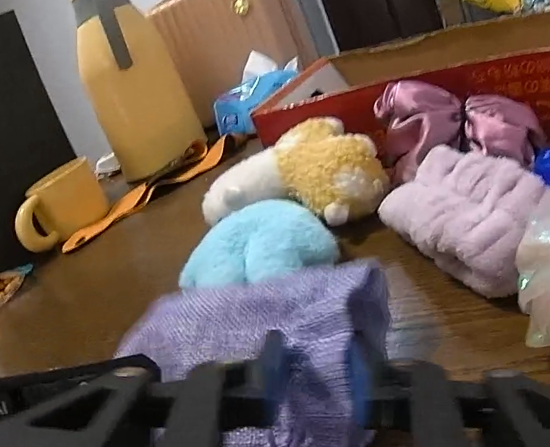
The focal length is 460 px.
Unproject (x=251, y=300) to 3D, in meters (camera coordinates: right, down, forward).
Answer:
(-0.008, 0.027, 0.164)

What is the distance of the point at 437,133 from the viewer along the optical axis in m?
0.264

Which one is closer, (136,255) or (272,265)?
(272,265)

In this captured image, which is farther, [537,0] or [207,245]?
[537,0]

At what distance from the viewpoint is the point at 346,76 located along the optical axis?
55.0 centimetres

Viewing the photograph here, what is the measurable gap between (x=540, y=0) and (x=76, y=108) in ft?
11.239

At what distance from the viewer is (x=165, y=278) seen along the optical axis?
33.7 cm

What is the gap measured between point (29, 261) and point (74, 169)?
0.450ft

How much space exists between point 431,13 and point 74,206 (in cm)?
471.2

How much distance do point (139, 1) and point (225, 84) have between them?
8.865 ft

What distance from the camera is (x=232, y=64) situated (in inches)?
27.32

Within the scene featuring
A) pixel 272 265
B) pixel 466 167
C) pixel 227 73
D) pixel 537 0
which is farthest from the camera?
pixel 537 0

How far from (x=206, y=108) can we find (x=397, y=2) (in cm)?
441.2

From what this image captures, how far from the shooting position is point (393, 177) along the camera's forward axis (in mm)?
298

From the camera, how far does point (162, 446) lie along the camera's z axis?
0.209 ft

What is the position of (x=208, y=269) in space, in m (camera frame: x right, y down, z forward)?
(-0.037, 0.025, 0.255)

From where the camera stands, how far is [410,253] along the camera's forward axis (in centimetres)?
24.5

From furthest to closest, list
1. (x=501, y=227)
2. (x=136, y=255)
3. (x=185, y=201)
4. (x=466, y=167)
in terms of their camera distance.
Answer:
(x=185, y=201)
(x=136, y=255)
(x=466, y=167)
(x=501, y=227)

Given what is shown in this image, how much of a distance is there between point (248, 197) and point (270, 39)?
1.416 feet

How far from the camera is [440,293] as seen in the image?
0.206 meters

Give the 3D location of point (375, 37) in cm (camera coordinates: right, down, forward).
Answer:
(105.3, -202.1, 461.1)

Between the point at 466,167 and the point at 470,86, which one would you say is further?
the point at 470,86

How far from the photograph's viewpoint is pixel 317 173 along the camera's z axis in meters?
0.283
